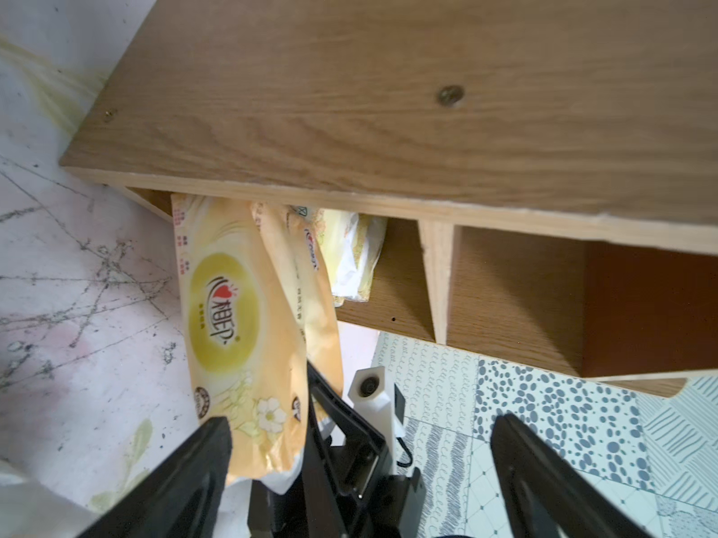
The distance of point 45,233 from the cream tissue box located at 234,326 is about 9.8 centimetres.
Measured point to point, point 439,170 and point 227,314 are 9.9 centimetres apart.
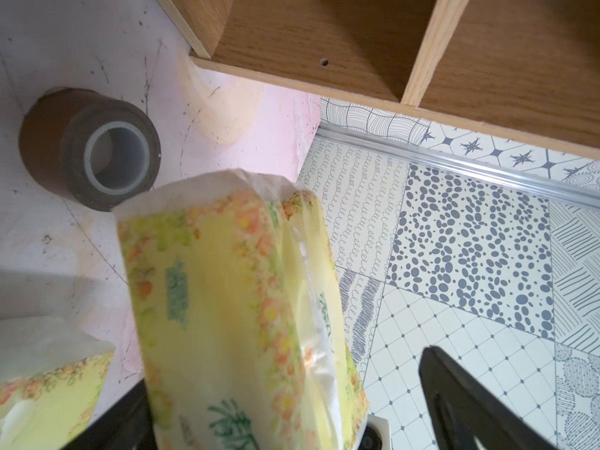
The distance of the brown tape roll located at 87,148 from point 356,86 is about 15.5 centimetres.
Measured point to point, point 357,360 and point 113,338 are 44.7 centimetres apart.
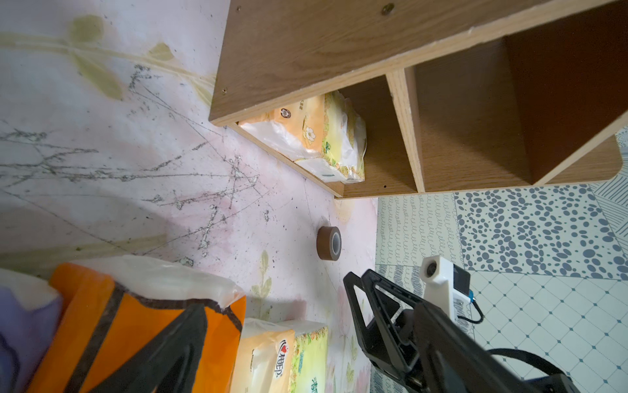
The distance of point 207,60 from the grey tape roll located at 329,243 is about 29.1 centimetres.
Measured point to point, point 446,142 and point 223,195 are 38.2 centimetres apart.
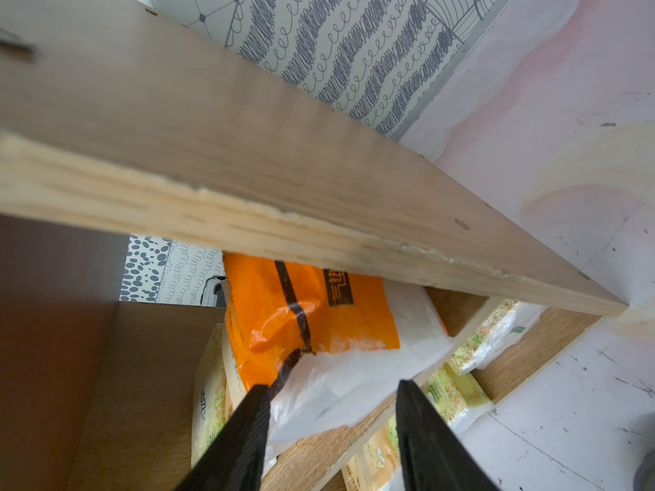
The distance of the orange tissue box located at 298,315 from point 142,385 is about 29.2 centimetres.
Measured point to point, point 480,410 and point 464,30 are 42.1 centimetres apart.
